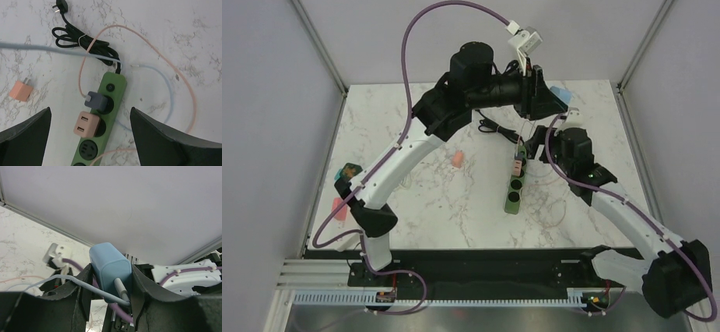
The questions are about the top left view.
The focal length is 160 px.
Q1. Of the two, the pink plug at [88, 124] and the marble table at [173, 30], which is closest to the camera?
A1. pink plug

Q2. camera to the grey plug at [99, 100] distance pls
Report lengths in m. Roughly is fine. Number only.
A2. 0.27

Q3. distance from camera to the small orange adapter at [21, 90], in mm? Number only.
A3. 375

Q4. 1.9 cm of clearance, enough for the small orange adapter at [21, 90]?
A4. no

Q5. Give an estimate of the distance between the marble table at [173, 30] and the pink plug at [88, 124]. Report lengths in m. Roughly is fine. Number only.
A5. 0.26

